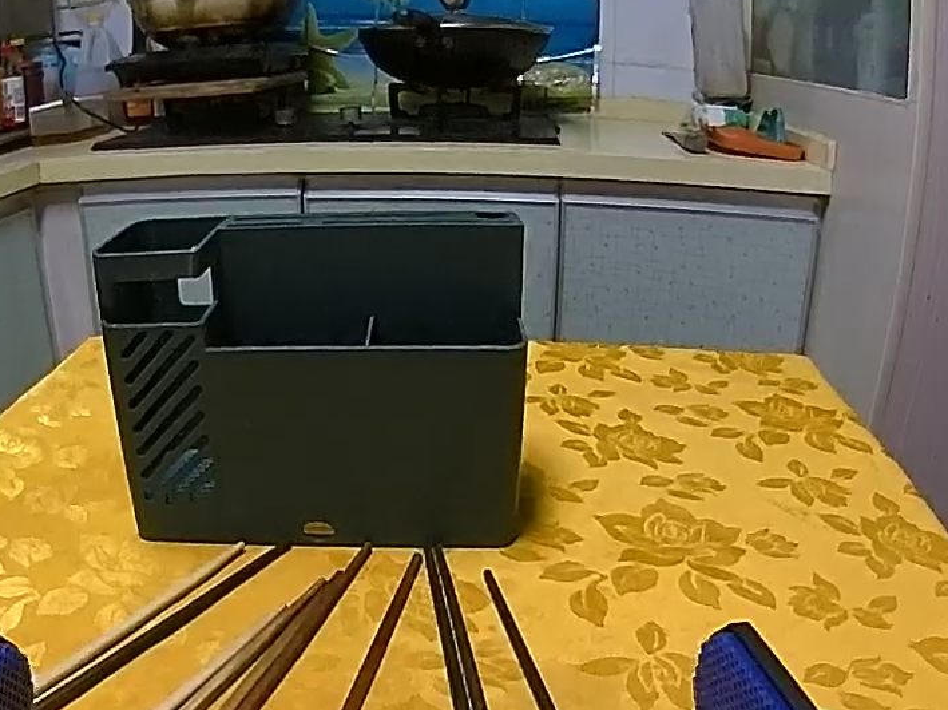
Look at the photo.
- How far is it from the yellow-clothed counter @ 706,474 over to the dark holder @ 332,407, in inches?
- Roughly 9.9 in
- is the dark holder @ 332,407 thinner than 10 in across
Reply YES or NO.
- YES
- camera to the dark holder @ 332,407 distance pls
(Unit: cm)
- Roughly 40.2 cm
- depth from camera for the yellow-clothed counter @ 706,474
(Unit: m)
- Roughly 0.488 m
